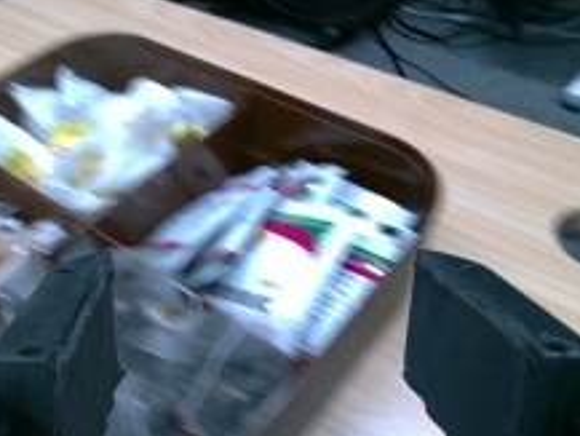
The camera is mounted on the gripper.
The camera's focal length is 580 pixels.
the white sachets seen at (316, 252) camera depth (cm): 25.6
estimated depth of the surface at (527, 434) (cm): 7.4
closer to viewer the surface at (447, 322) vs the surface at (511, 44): surface at (447, 322)
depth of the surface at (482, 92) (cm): 165.0
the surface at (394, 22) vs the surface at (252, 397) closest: surface at (252, 397)
